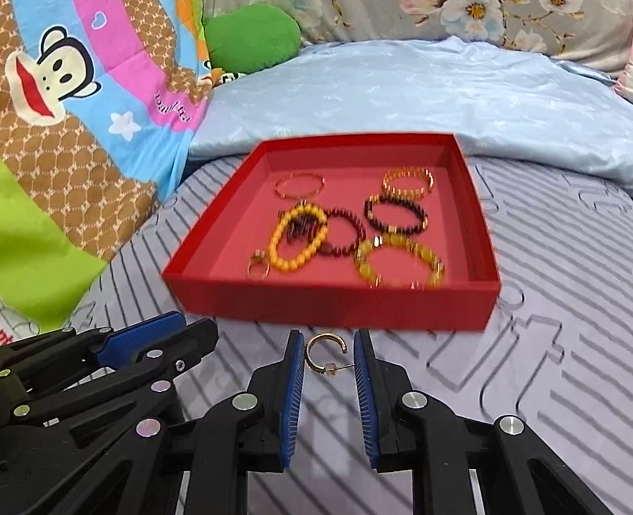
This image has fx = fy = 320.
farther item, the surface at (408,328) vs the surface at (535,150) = the surface at (535,150)
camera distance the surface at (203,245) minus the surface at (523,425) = 22 cm
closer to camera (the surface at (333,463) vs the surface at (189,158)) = the surface at (333,463)
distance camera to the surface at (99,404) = 8 cm
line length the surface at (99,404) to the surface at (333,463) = 14 cm
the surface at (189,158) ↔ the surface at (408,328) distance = 45 cm
